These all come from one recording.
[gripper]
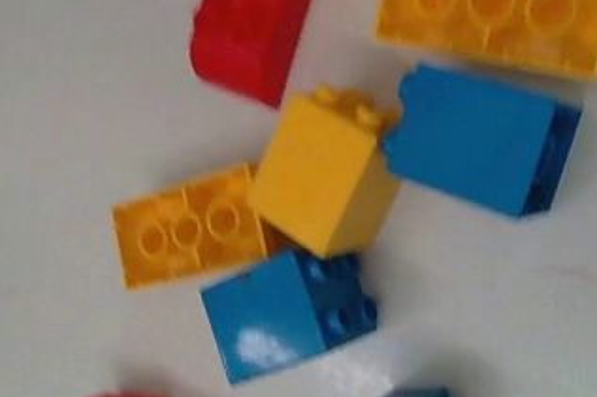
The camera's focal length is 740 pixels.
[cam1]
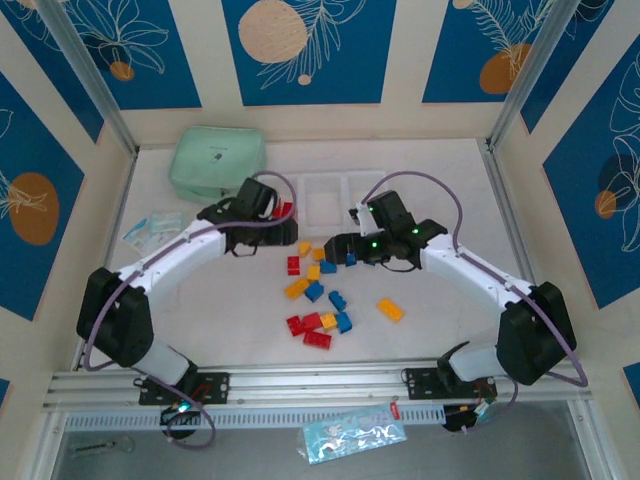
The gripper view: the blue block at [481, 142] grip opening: 3.1 cm
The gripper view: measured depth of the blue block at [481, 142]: 18.8 cm
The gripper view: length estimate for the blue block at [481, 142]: 4.6 cm
